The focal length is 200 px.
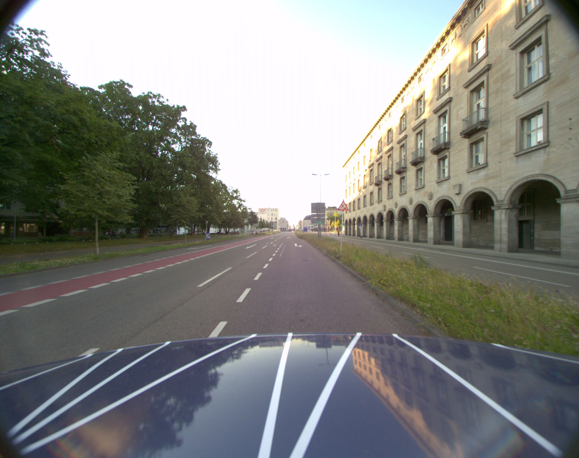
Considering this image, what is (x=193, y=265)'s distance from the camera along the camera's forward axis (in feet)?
33.2

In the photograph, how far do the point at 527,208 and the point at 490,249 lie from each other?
13.5 ft

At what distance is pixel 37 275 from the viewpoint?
340 inches

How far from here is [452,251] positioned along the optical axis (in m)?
16.6

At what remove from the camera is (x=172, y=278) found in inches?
297

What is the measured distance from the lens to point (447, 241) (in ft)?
77.1

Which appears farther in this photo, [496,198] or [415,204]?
[415,204]

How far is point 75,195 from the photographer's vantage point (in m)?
11.6

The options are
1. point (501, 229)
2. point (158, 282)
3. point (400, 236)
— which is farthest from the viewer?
point (400, 236)

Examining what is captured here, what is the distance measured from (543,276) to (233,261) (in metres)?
13.4

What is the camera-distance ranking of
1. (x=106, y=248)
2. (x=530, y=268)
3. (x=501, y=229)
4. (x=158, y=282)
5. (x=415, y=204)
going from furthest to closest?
(x=415, y=204)
(x=106, y=248)
(x=501, y=229)
(x=530, y=268)
(x=158, y=282)

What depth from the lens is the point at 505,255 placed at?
13620 millimetres

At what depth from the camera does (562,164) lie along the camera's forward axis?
1101 cm

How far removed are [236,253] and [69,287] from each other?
8938 mm

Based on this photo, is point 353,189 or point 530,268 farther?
point 353,189

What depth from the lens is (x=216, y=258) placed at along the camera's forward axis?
1242 centimetres

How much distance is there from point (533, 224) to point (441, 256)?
8703mm

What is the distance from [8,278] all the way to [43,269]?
1.89 meters

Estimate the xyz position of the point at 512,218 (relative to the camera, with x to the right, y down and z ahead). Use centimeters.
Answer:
(1515, -88, 1388)

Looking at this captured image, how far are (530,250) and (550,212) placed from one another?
9.80ft

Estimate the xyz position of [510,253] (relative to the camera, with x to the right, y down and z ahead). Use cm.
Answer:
(1502, 152, 1390)

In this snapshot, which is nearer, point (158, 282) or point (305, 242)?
point (158, 282)

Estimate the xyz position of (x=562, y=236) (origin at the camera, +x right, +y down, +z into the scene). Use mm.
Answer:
(14798, 290, 11080)
